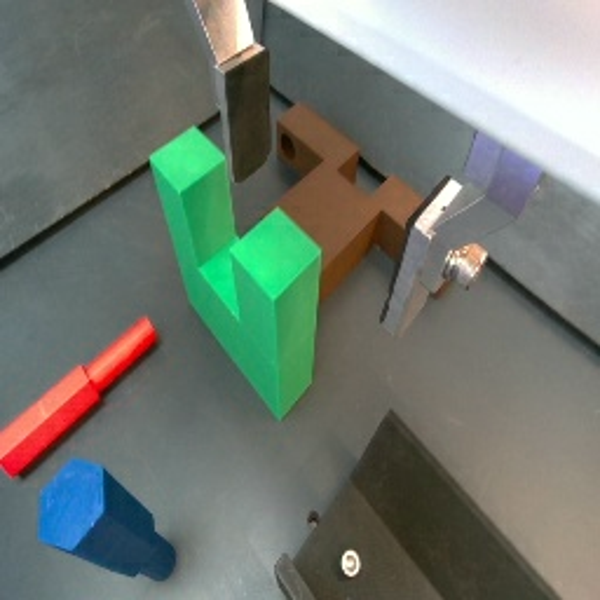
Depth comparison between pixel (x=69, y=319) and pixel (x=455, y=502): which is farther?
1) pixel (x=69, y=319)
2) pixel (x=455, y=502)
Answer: 1
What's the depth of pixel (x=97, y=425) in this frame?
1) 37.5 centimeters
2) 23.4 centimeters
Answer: 2
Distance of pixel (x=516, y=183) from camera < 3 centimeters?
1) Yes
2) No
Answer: 2
